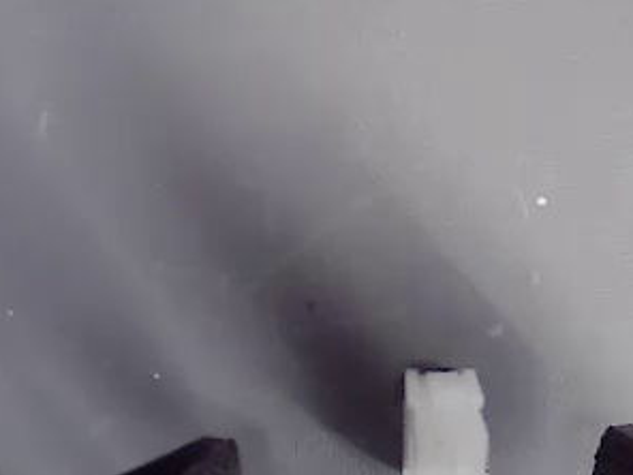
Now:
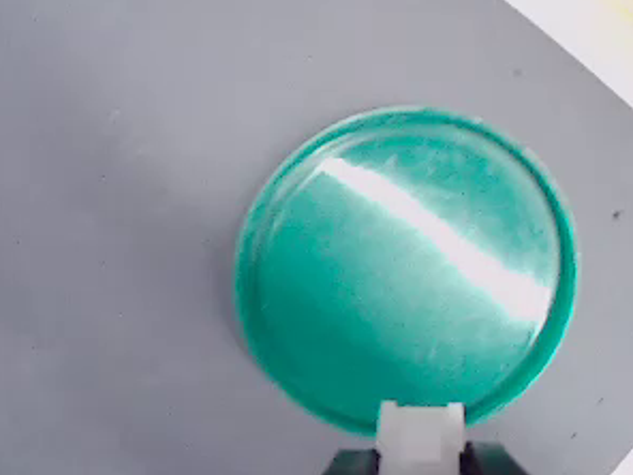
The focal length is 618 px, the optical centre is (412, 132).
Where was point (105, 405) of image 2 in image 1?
out of view
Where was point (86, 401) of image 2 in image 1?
out of view
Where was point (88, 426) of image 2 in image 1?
out of view
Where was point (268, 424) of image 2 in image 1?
out of view
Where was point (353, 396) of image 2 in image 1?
out of view
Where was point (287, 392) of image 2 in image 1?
out of view
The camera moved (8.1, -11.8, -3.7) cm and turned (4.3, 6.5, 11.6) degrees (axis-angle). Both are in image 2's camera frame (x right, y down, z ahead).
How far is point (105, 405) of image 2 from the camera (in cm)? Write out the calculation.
In image 1: out of view, so can't triangulate
Depth by eye ≈ 13.5 cm
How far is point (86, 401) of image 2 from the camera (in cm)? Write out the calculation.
In image 1: out of view, so can't triangulate
Depth by eye ≈ 13.4 cm
